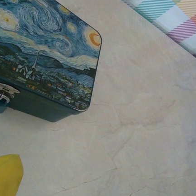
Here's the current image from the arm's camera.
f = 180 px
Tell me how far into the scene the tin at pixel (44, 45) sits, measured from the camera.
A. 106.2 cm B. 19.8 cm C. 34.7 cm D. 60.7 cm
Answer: B. 19.8 cm
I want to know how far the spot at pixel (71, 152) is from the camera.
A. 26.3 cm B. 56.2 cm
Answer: A. 26.3 cm
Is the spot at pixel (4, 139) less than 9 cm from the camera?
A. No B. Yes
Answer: A. No
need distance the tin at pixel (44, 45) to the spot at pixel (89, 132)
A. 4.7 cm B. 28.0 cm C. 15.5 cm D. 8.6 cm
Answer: C. 15.5 cm
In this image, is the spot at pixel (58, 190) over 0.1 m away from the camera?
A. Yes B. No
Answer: A. Yes
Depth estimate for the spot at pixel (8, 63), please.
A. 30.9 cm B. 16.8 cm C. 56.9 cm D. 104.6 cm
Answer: B. 16.8 cm
